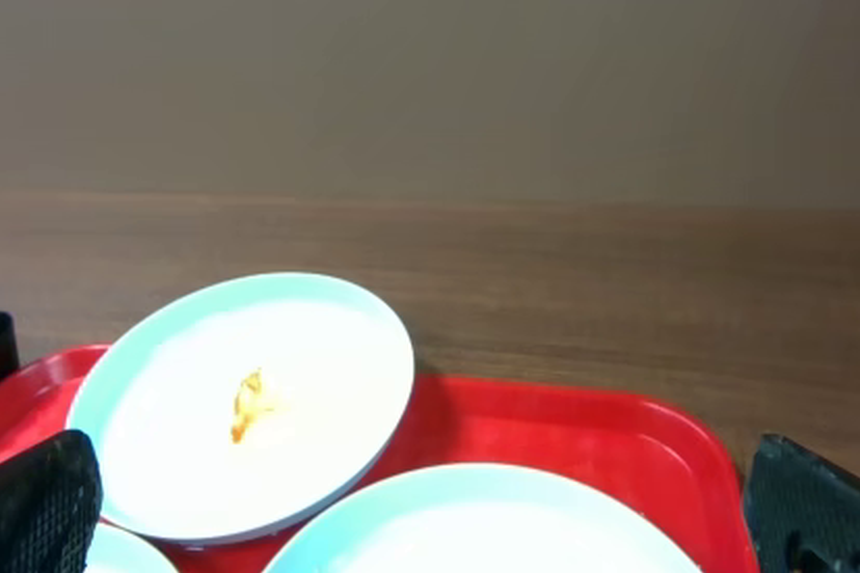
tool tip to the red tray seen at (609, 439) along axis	0.196 m.
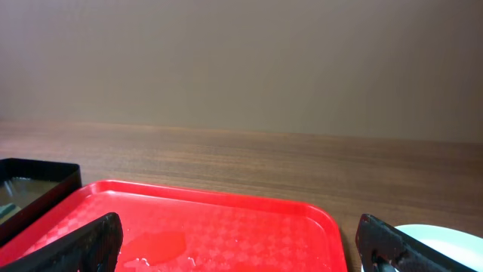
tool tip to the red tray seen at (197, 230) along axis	0.177 m.
